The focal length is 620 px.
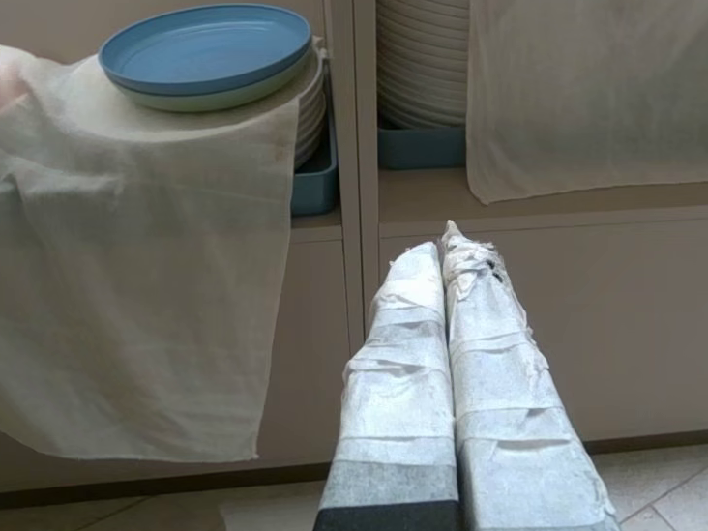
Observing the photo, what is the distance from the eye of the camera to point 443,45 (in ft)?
1.809

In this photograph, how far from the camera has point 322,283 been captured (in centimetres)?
57.7

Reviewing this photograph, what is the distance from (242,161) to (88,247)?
14.9 cm

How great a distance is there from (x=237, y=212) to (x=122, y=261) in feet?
0.355

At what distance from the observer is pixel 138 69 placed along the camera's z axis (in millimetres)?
590

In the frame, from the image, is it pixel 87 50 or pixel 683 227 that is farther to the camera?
pixel 87 50

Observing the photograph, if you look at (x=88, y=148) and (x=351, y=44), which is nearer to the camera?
(x=351, y=44)

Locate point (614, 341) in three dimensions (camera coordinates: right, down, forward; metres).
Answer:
(0.280, 0.082, 0.644)

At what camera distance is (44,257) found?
535 millimetres

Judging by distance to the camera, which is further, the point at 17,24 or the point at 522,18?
the point at 17,24

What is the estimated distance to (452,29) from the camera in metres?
0.538

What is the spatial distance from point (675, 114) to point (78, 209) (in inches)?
21.05

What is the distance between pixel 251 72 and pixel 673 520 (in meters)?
0.688

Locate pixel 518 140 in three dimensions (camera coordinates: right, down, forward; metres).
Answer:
(0.153, -0.115, 0.570)

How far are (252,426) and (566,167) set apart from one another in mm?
394

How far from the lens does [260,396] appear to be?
0.610 m

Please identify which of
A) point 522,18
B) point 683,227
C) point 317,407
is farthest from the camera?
point 317,407

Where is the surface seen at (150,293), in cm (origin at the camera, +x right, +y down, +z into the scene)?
(-17.7, 2.5, 55.3)

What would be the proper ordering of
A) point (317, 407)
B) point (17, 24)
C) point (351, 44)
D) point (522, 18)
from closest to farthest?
point (351, 44) < point (522, 18) < point (317, 407) < point (17, 24)

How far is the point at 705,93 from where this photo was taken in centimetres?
55.4

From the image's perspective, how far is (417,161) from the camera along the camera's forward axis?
1.959 ft

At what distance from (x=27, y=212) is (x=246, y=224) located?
17.6cm

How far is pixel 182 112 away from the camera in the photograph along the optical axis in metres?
0.548
